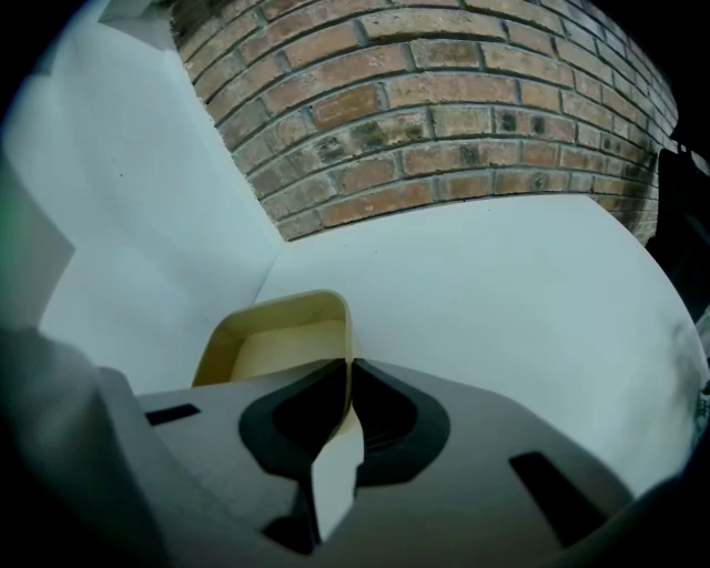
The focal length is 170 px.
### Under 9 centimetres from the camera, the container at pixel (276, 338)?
No

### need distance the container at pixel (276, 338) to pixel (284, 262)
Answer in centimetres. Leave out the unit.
21.5

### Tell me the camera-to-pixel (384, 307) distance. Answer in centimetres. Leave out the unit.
19.5

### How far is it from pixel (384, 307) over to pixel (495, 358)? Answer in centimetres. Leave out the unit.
12.7

